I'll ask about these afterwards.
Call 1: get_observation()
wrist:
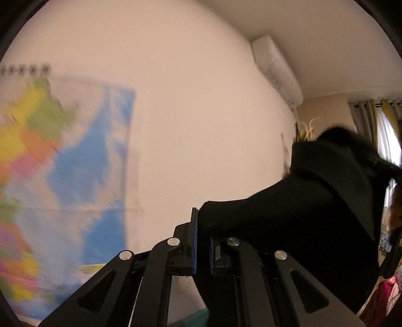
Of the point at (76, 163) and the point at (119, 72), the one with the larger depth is the point at (119, 72).
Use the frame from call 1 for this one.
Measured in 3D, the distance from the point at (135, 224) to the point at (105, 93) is 294 millimeters.
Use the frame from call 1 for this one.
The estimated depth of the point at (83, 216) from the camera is 231 millimeters.
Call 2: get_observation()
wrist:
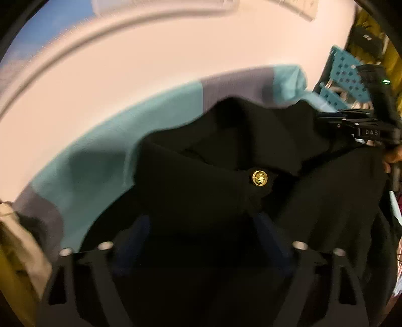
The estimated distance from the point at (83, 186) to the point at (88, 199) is 22 millimeters.
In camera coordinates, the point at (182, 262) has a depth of 109 millimeters.
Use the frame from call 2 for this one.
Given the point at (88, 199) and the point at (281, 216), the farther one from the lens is the point at (88, 199).
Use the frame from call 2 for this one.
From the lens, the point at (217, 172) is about 121 millimeters away.
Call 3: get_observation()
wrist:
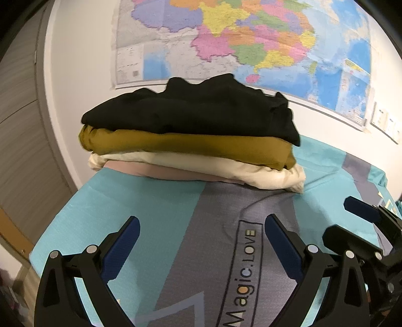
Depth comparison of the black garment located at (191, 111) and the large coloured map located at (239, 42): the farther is the large coloured map.
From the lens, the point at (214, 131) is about 215 millimeters away.
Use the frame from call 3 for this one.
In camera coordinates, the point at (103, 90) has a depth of 477 millimeters.
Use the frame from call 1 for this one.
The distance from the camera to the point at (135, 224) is 283 millimeters.
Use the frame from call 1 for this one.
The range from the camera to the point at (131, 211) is 282 millimeters.
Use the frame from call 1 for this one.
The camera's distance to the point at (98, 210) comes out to 248 millimeters.
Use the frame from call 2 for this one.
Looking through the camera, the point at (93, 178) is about 165 millimeters away.
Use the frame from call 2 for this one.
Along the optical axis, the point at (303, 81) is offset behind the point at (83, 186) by 119 millimeters.
